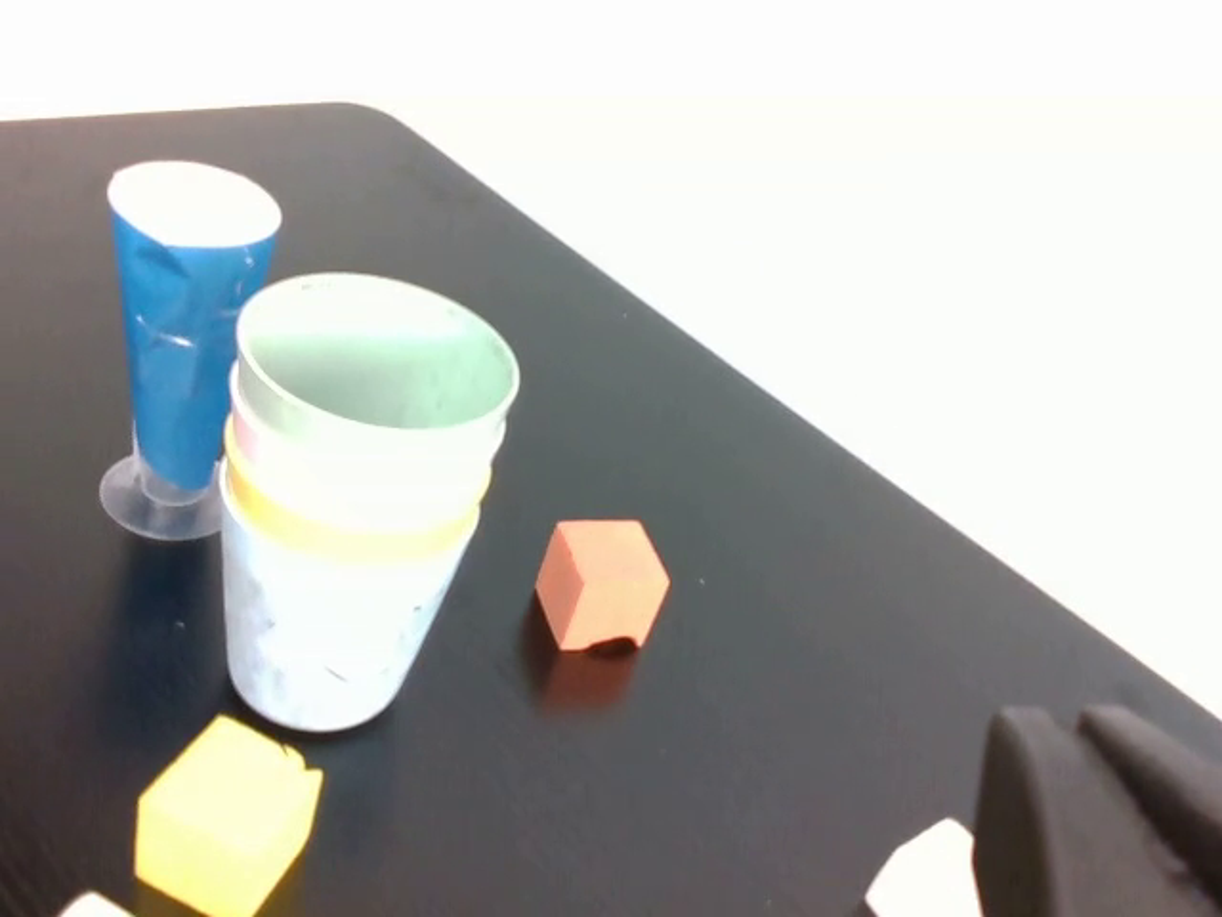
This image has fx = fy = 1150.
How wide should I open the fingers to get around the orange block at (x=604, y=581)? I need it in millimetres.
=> About 54 mm, judging by the image.
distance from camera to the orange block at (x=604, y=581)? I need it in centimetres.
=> Depth: 43.1 cm.
